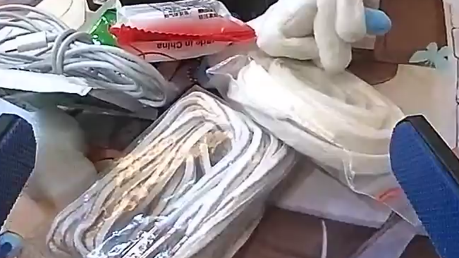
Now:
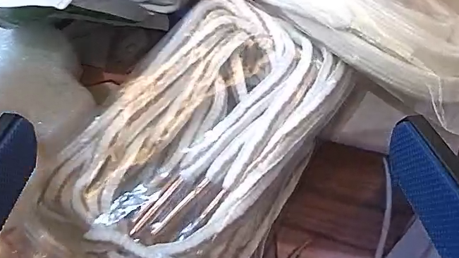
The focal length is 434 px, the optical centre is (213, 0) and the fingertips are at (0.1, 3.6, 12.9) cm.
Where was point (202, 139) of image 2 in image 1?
[175, 199]
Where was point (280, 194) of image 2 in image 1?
[233, 243]
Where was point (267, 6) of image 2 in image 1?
[231, 102]
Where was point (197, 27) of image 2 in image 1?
[175, 118]
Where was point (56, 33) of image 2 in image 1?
[69, 118]
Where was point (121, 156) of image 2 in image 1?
[113, 209]
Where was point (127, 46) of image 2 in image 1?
[125, 133]
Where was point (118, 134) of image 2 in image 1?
[111, 194]
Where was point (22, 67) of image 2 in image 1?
[40, 141]
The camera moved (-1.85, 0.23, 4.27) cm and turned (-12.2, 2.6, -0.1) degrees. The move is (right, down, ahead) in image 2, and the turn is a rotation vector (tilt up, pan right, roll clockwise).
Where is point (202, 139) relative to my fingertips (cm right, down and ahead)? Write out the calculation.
In image 1: (175, 199)
Lens distortion: too large to triangulate
Estimated depth ~ 11.3 cm
Right of the camera ~ -0.3 cm
Down from the camera ~ 3.8 cm
Offset = (right, down, depth) - fingertips = (-0.3, 3.8, 11.3) - (0.1, 3.6, 12.9) = (-0.4, 0.2, -1.6) cm
Between the fingers? yes
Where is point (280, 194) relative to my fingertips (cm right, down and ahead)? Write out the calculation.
In image 1: (233, 243)
Lens distortion: large, but it mostly cancels out here
Without the rotation = (233, 243) rotated by (12.2, -2.6, 0.1) degrees = (212, 133)
Disparity in x = 212 - 280 = -68 px
Pixels from centre = 212 - 213 = -1 px
Depth = (focal length * move right - pixels from centre * move ahead) / disparity = (434 * (-1.85) - (-1) * 4.27) / (-68) = (-802.9 - (-4.27)) / (-68) = -798.63 / (-68) = 11.7 cm
Right of the camera ~ 2.0 cm
Down from the camera ~ 5.7 cm
Offset = (right, down, depth) - fingertips = (2.0, 5.7, 11.7) - (0.1, 3.6, 12.9) = (1.9, 2.1, -1.2) cm
Between the fingers? maybe
